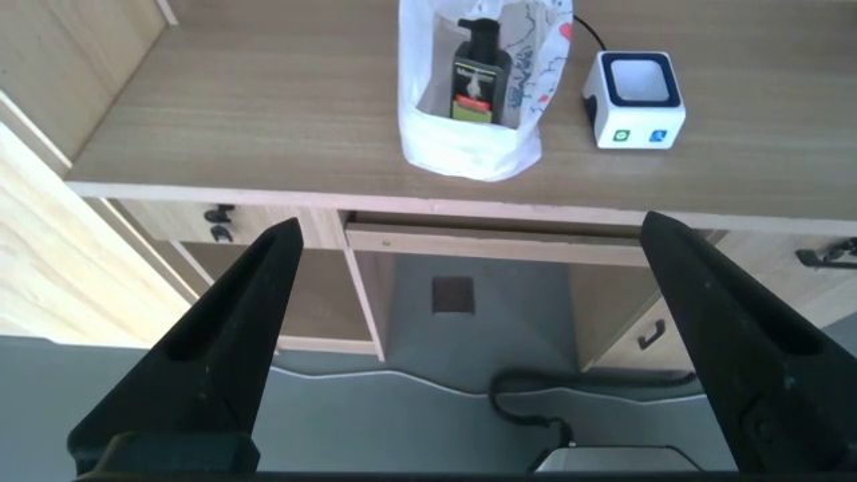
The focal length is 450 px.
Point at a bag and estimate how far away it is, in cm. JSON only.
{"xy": [476, 127], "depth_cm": 45.0}
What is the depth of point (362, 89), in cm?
62.4
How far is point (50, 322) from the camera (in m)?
0.991
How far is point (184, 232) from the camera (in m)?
0.633
